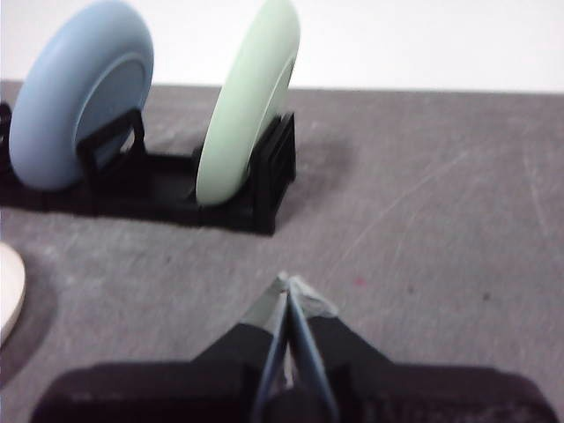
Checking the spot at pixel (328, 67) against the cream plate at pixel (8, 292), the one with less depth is the cream plate at pixel (8, 292).
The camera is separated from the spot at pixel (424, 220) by 37.5 cm.
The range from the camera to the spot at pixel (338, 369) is 6.9 cm.
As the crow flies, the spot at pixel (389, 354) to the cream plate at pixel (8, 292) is 26.6 cm.
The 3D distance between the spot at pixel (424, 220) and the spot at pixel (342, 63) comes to 45.3 cm.
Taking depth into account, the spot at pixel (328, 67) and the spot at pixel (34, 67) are 54.1 cm apart.
